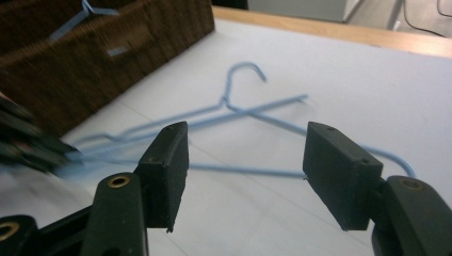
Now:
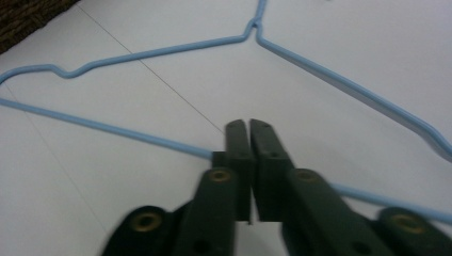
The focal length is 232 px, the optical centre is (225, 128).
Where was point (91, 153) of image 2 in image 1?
hidden
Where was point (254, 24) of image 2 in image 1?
[223, 97]
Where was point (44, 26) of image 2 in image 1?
[96, 113]
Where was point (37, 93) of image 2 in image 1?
[95, 149]
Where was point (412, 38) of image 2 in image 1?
[310, 95]
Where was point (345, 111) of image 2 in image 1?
[278, 135]
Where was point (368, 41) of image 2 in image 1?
[288, 98]
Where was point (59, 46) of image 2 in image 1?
[106, 122]
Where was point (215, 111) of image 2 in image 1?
[205, 145]
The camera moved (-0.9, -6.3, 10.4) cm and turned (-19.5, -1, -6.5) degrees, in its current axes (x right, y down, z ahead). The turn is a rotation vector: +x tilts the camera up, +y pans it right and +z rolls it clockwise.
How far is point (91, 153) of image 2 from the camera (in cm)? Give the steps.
In image 1: hidden, so can't triangulate
Depth by eye ~ 15.8 cm
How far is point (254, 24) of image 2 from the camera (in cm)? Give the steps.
In image 1: (223, 97)
Lens distortion: small
With the camera's turn undone = (223, 97) rotated by (19.5, 1, 6.5) degrees = (236, 10)
Disparity in x = 236 - 254 = -18 px
Pixels from centre = 236 - 225 = 11 px
Depth = (focal length * move right - pixels from centre * move ahead) / disparity = (232 * (-0.9) - 11 * 10.4) / (-18) = (-208.8 - 114.4) / (-18) = -323.2 / (-18) = 18.0 cm
